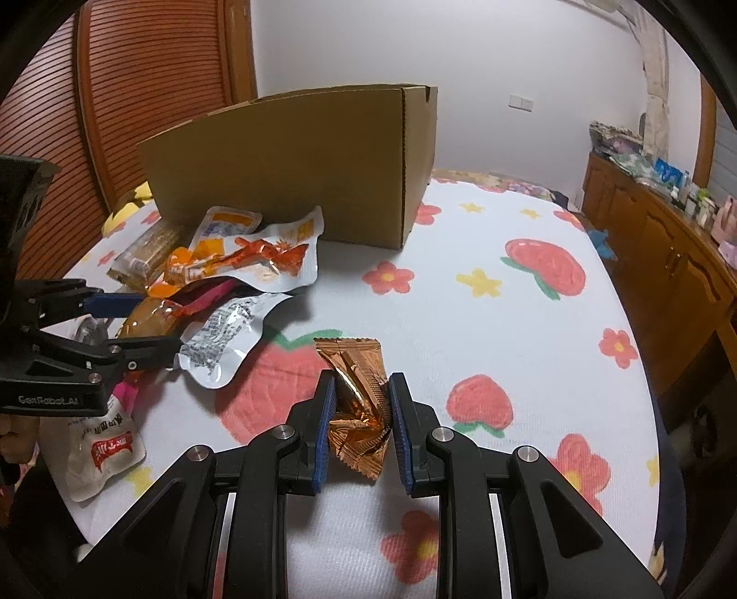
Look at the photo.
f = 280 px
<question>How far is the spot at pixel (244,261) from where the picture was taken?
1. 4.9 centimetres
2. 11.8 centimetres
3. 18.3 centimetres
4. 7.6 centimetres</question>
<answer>3</answer>
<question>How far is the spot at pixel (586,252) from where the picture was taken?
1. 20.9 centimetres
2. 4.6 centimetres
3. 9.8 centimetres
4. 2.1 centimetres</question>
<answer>1</answer>
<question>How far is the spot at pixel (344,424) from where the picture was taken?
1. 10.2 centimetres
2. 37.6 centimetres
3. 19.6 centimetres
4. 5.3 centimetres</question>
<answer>1</answer>
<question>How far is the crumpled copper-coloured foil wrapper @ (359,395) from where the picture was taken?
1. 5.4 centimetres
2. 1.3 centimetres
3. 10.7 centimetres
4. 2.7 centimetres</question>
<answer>3</answer>
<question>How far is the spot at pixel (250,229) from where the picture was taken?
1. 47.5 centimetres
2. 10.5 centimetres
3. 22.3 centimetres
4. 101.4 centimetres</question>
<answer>3</answer>
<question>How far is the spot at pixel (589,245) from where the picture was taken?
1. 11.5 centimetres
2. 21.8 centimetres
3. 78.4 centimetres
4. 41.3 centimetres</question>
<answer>2</answer>
